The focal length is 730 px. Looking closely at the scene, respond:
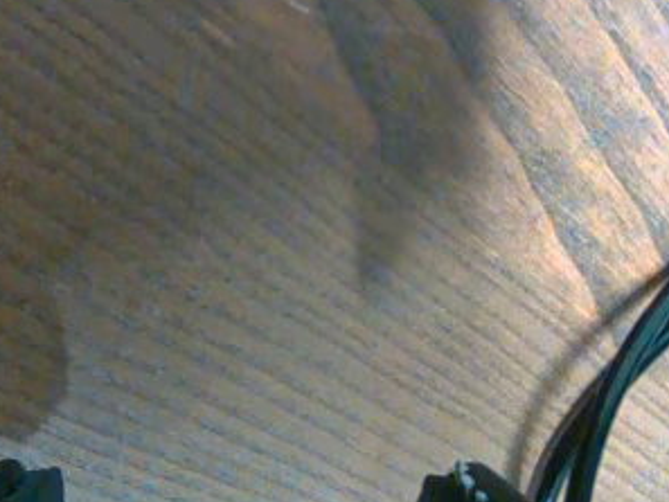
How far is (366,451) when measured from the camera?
0.135 meters

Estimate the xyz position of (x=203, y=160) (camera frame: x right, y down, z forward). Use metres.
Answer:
(-0.019, -0.013, 0.103)

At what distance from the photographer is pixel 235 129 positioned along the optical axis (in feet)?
0.340

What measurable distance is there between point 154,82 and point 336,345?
5.4 centimetres

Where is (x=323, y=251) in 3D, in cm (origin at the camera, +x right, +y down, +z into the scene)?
(-0.2, 0.0, 11.8)

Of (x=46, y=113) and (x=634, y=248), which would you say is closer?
(x=46, y=113)

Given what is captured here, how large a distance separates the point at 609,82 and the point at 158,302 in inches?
3.57

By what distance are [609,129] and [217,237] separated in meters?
0.079

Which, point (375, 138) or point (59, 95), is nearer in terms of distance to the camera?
point (59, 95)

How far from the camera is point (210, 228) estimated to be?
106mm

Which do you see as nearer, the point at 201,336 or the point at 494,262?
the point at 201,336

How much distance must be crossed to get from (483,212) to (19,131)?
0.079 metres

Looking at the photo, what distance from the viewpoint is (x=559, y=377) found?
157 mm

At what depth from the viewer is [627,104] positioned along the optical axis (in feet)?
0.470

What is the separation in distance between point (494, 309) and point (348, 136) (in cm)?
4.8

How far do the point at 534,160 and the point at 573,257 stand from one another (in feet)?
0.078

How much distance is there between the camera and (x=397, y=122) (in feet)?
0.386

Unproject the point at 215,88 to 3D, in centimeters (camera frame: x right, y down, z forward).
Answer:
(-1.7, -2.3, 10.0)

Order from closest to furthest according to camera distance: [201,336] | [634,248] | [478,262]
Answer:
1. [201,336]
2. [478,262]
3. [634,248]

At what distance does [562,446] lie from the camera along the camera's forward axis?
16.4 centimetres

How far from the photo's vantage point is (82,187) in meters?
0.094

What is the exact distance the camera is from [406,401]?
0.137m

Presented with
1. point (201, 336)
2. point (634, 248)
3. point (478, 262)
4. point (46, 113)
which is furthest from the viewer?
point (634, 248)
